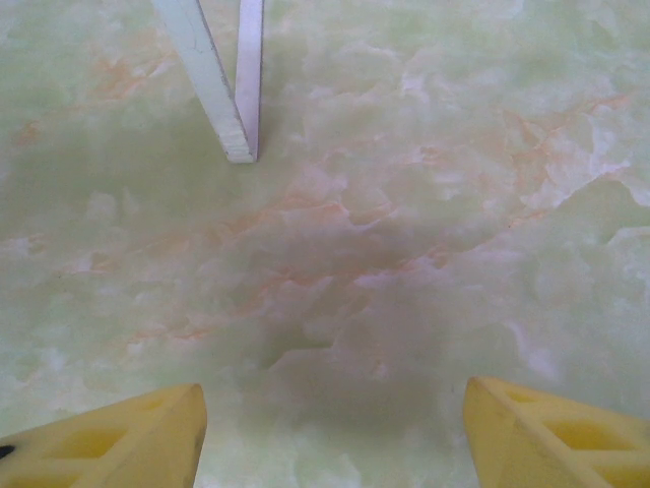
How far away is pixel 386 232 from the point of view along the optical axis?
174 millimetres

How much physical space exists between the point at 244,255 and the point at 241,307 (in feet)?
0.07

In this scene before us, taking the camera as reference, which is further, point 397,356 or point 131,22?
point 131,22

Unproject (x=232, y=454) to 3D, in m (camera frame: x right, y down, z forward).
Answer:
(-0.036, 0.079, 0.148)

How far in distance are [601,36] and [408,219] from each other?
0.15m

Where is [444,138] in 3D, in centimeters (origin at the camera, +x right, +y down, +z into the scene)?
(5.6, -5.0, 18.8)

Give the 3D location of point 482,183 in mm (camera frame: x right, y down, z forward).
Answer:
(71, -28, 181)

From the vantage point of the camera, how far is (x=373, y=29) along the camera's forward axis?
0.681 ft

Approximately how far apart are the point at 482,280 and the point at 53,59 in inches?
9.34

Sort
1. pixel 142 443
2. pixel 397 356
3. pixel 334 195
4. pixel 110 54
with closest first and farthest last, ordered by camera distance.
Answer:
1. pixel 142 443
2. pixel 397 356
3. pixel 334 195
4. pixel 110 54

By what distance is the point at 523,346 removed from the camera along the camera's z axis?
16.0 cm

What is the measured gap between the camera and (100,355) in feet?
0.52

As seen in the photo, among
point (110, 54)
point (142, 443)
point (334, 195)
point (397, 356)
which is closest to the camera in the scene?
point (142, 443)

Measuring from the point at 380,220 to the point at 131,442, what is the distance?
0.436ft

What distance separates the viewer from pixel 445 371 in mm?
157

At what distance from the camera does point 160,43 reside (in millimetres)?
204

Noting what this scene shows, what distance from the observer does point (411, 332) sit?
0.16 m

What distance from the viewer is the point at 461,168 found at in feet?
0.60

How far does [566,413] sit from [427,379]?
0.288ft

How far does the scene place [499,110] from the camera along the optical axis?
0.634 feet

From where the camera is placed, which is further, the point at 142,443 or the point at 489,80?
the point at 489,80

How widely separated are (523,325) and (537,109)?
0.352ft

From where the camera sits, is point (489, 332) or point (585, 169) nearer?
point (489, 332)
